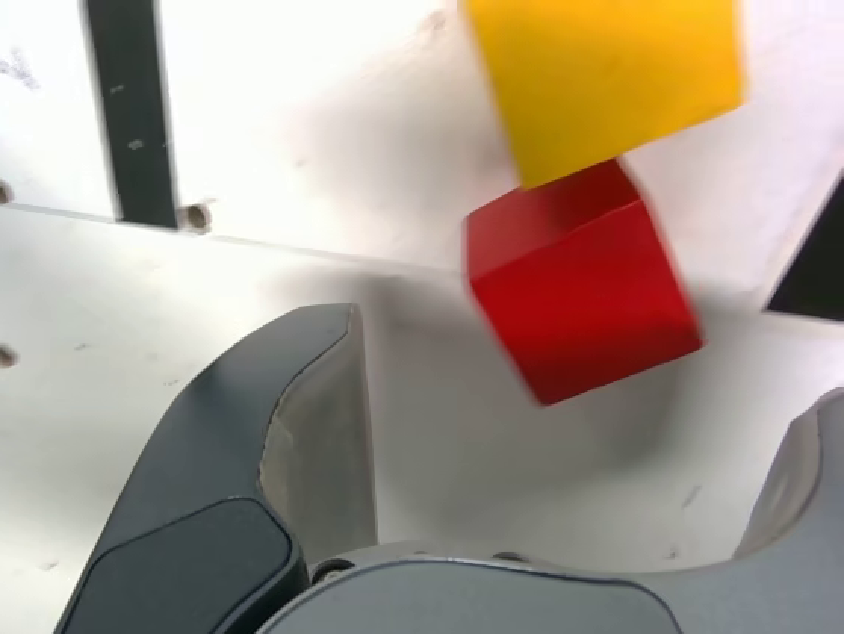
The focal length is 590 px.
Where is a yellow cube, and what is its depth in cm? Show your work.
Pixel: (608, 76)
Edges: (492, 93), (743, 93)
Apparent size = 743 - 492 = 251 px
Actual size ≈ 4.2 cm
Distance from the camera = focal length × actual size / apparent size = 590 × 4.2 / 251 = 9.9 cm
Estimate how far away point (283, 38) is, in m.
0.144
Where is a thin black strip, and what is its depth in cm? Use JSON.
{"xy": [129, 106], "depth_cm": 15.9}
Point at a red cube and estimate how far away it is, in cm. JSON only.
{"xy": [581, 282], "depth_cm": 12.5}
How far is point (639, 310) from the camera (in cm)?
12.7
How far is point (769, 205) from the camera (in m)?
0.148
